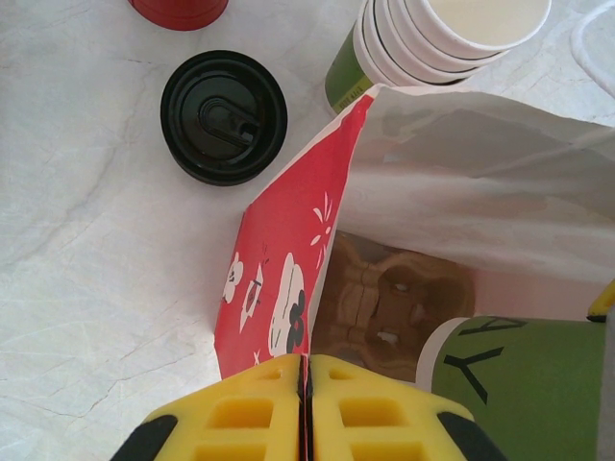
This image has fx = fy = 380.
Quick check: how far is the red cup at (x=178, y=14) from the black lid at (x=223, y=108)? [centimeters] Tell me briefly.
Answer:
The distance from the red cup at (x=178, y=14) to the black lid at (x=223, y=108) is 9.4 centimetres.
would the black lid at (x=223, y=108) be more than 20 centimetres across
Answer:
No.
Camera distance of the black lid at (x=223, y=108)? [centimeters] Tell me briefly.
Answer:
The distance between the lens and the black lid at (x=223, y=108) is 27.9 centimetres.
